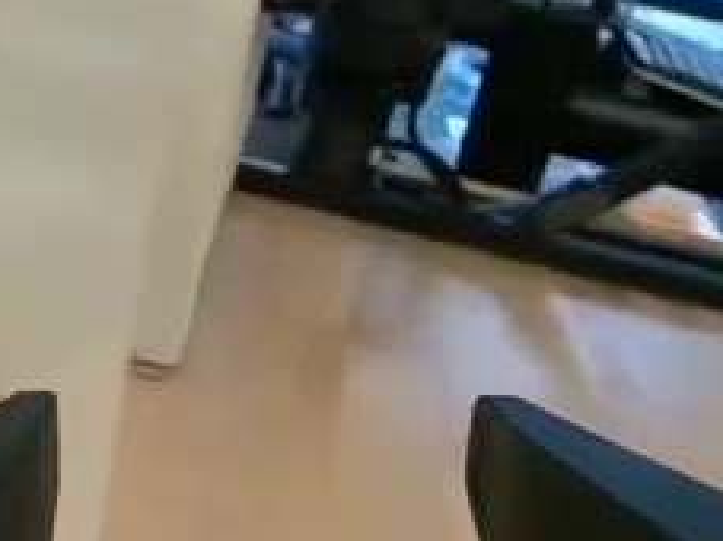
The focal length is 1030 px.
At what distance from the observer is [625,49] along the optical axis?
1002 millimetres

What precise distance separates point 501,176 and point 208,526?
0.650 meters

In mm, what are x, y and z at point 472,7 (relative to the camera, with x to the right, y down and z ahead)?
(52, -131, 537)

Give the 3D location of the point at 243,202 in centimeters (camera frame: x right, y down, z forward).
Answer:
(-8.1, -4.6, 69.6)

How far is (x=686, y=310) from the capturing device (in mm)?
728

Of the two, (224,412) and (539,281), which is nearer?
(224,412)

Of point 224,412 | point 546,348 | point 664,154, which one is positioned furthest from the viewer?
point 664,154

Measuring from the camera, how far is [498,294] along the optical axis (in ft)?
2.189

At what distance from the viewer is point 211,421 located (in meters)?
0.450

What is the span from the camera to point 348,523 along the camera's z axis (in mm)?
413

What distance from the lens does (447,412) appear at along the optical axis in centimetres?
51.8

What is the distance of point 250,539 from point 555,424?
0.996ft

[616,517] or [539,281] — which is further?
[539,281]

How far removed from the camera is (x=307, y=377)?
0.511 meters

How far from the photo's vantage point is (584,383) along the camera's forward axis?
589 millimetres

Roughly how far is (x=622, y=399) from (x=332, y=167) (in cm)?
25.2

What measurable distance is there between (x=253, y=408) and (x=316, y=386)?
0.045 metres

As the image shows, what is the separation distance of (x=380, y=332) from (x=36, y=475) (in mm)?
489

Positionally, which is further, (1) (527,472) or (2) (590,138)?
(2) (590,138)

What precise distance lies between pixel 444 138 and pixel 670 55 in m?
0.230

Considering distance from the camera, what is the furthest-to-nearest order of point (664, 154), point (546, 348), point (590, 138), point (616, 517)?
point (590, 138), point (664, 154), point (546, 348), point (616, 517)

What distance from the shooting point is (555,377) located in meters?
0.588

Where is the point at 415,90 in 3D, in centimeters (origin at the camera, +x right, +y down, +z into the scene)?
(3.3, -12.2, 72.0)
